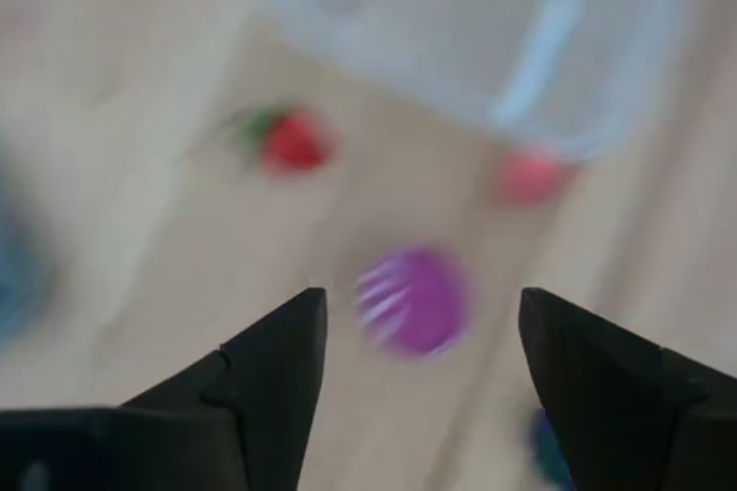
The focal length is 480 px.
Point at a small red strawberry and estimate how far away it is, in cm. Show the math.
Position in the image: (286, 134)
Edge pixels: (267, 109), (312, 168)
Apparent size = √((312 - 267)² + (168 - 109)²) = 74 px
Actual size ≈ 3.8 cm
Distance from the camera = focal length · actual size / apparent size = 480 · 3.8 / 74 = 24.6 cm
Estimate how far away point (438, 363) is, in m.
0.261
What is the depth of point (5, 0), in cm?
23.5
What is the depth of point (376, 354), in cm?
25.8
